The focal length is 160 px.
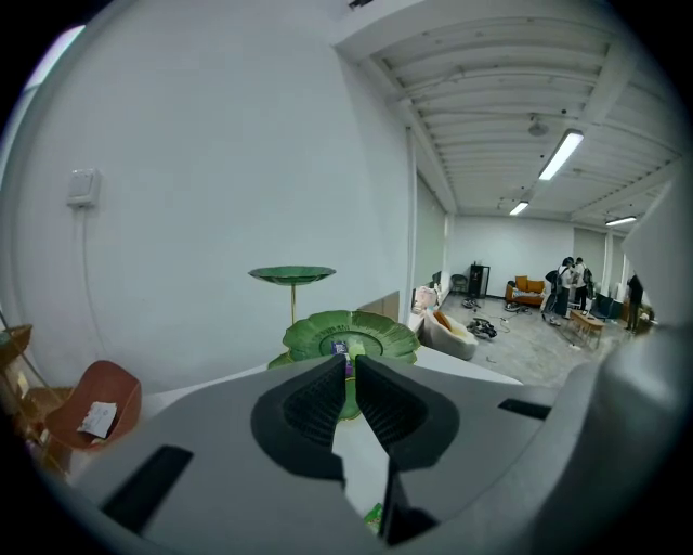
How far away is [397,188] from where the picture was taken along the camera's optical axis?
125.7 cm

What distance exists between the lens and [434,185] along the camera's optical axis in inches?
105.66

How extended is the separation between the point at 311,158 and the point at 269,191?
0.25 meters

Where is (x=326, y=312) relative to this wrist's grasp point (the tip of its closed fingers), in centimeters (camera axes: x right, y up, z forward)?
(-5.5, -2.5, 22.2)

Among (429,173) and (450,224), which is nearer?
(429,173)

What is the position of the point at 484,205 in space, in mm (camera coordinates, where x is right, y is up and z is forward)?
(3727, 1917, 3535)

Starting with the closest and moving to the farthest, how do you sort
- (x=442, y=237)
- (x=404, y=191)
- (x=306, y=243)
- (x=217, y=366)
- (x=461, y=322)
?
(x=217, y=366), (x=306, y=243), (x=404, y=191), (x=461, y=322), (x=442, y=237)

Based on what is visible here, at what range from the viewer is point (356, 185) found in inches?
33.16

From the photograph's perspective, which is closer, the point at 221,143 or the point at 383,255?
the point at 221,143

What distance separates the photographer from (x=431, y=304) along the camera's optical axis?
2.67 m

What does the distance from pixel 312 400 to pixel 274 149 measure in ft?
2.28

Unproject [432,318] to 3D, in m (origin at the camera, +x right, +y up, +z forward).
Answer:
(1.151, -0.594, 2.071)

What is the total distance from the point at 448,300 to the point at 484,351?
8.094 ft

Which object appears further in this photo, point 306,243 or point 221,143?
point 306,243

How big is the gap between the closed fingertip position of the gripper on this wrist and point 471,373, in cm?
45.8

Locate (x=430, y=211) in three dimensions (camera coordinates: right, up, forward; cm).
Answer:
(152.3, 118.2, 276.7)

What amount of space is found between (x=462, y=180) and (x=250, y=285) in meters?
3.92

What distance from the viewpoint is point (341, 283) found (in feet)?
2.75

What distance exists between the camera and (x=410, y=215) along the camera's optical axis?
1.50 metres

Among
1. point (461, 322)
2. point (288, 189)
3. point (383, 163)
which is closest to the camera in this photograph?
point (288, 189)

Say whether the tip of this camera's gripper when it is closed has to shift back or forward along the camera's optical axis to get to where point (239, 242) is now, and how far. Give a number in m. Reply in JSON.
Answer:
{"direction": "forward", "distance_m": 0.335}

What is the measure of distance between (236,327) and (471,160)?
346.9cm

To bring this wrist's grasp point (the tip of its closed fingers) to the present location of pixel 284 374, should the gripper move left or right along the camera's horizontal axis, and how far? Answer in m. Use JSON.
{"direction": "left", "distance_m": 0.042}

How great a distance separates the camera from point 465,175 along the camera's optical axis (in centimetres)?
243.9

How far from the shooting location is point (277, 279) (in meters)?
0.27

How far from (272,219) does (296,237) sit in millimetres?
116

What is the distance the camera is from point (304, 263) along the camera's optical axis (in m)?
0.65
